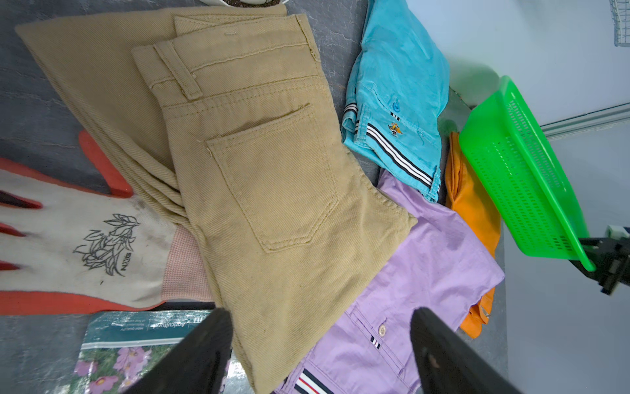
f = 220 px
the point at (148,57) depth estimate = 7.3 in
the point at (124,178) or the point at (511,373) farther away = the point at (511,373)
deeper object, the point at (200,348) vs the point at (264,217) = the point at (264,217)
